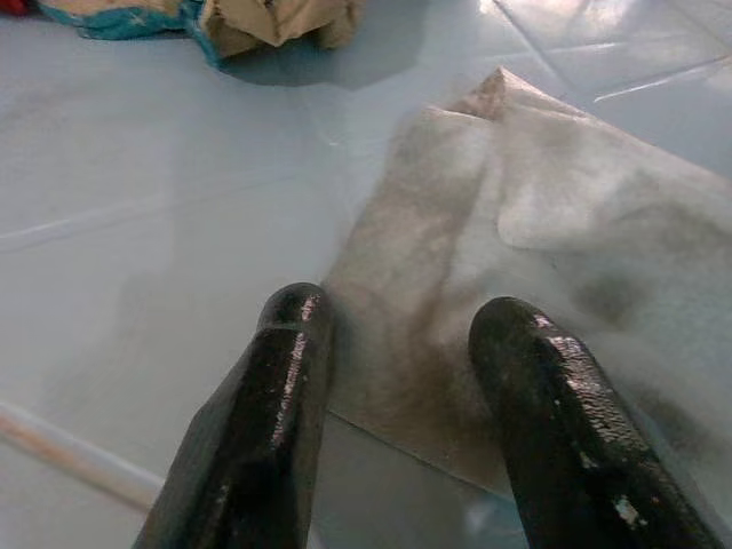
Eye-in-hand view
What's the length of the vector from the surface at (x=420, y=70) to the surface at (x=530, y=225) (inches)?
That's roughly 3 inches.
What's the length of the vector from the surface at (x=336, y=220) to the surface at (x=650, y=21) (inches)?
That's roughly 8 inches.
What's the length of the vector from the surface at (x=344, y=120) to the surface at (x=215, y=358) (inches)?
That's roughly 3 inches.
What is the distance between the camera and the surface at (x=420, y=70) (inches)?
It's about 7 inches away.
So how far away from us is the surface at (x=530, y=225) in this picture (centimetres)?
It's about 12 centimetres away.
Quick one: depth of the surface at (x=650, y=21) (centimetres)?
22 centimetres, roughly.
